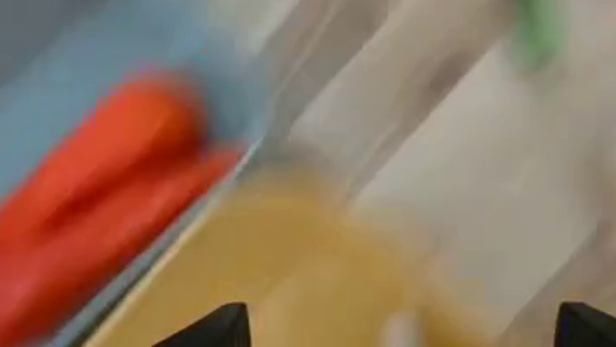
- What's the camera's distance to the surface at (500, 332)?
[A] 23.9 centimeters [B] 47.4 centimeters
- [A]
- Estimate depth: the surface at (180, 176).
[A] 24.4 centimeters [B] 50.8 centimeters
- [A]
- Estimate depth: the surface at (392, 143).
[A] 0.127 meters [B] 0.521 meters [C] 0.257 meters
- [C]
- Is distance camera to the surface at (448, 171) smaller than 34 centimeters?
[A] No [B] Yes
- [B]
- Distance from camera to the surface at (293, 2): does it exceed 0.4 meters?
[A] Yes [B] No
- [B]
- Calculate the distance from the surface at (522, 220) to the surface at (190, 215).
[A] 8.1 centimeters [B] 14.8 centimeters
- [B]
